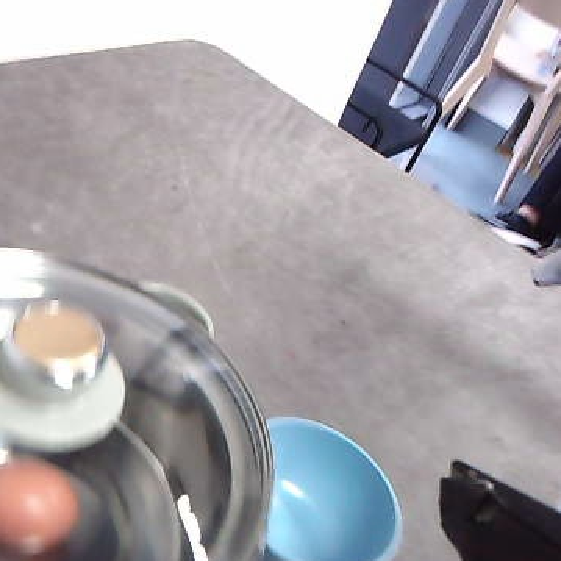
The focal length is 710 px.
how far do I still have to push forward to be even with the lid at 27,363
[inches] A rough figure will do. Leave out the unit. 6
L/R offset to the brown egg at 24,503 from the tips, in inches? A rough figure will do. 4 left
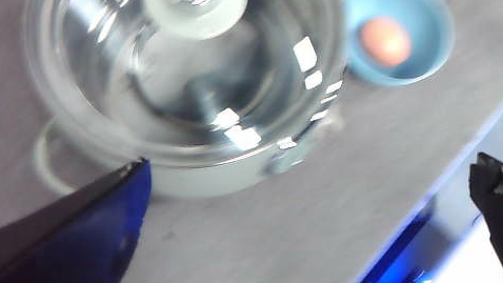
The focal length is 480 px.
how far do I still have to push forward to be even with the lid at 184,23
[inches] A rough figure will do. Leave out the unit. 9
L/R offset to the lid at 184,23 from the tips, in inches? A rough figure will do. 4 left
